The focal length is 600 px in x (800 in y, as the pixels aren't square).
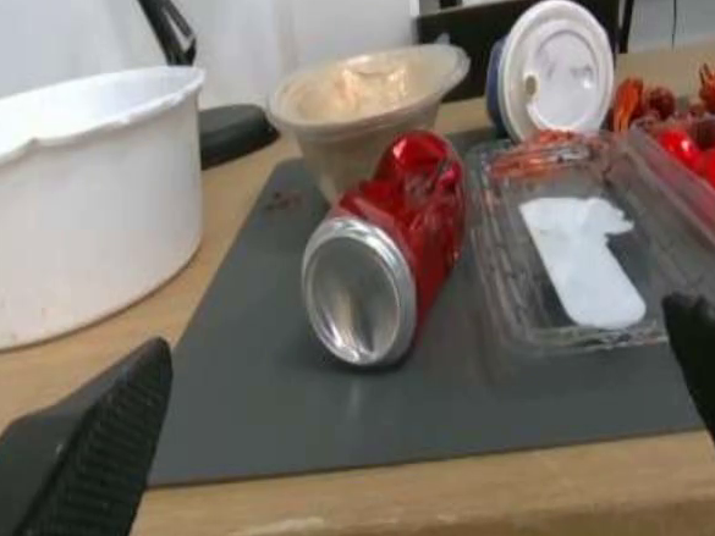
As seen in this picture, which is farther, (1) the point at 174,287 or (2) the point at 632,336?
(1) the point at 174,287

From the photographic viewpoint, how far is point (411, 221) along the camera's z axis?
28.8 cm

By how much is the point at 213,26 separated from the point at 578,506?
0.72 metres

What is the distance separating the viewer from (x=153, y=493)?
0.765ft

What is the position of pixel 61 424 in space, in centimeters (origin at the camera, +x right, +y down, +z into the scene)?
(-4.4, 1.8, 8.9)

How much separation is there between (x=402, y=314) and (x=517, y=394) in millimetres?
53

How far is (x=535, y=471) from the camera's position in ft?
0.69

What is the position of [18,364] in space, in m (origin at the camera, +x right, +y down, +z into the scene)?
(-0.192, 0.041, 0.340)

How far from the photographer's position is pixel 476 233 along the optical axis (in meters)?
0.34

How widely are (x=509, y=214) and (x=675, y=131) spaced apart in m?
0.12

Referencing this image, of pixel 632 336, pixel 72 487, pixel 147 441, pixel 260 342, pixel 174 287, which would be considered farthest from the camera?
pixel 174 287

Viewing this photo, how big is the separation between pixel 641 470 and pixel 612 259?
0.12 metres

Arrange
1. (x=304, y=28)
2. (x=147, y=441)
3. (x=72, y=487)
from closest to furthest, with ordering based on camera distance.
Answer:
(x=72, y=487)
(x=147, y=441)
(x=304, y=28)

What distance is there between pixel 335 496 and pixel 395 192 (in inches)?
5.79

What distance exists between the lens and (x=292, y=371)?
28.4cm

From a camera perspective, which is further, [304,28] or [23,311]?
[304,28]

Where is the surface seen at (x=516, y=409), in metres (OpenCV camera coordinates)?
(0.062, 0.042, 0.236)

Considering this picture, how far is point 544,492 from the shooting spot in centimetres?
20.1

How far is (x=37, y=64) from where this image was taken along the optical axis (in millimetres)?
829

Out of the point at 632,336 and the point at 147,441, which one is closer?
the point at 147,441

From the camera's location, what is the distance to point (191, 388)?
28.7 centimetres

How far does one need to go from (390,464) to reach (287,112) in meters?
0.26

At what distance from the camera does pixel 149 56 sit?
0.82 metres
